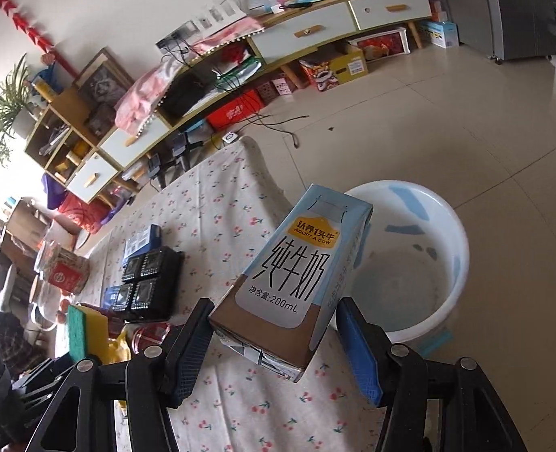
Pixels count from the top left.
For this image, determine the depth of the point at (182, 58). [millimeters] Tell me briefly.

The camera is separated from the point at (182, 58) by 869mm.

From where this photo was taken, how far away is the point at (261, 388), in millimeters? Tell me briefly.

The range from the camera to the point at (261, 388) is 208mm.

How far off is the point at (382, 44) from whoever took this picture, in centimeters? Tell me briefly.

The depth of the point at (382, 44) is 94.1cm.

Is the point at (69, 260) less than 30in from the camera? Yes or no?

yes

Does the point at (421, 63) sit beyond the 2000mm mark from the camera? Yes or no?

no

